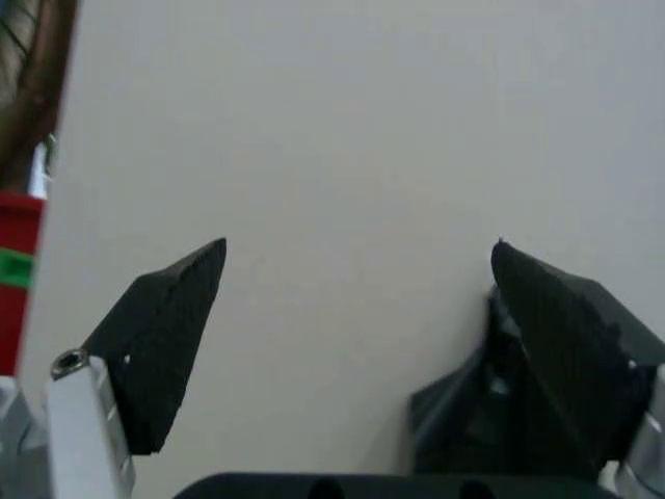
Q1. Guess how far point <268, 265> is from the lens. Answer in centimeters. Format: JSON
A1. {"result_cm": 42.5}

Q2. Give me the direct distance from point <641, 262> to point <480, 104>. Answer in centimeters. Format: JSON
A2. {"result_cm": 33.5}

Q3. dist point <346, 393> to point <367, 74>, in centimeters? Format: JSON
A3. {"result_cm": 32.1}

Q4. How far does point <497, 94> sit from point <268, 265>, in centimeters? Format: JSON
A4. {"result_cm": 38.0}

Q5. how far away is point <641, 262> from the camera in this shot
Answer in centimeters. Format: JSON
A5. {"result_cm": 53.7}

